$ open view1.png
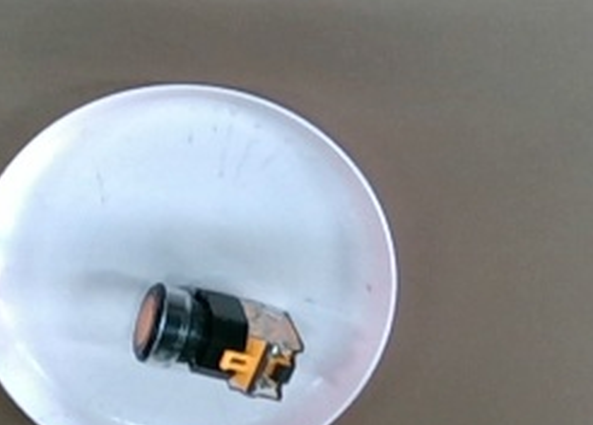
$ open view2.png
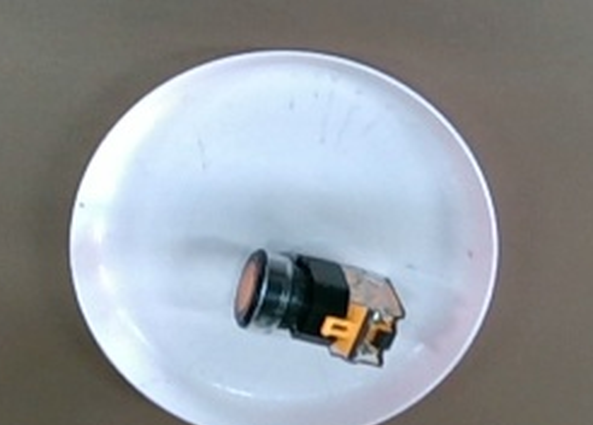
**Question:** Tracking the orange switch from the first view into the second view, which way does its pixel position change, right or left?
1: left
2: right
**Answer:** 2: right

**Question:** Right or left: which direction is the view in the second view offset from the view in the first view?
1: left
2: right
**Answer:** 1: left

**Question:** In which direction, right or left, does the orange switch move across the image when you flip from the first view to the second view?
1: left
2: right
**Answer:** 2: right

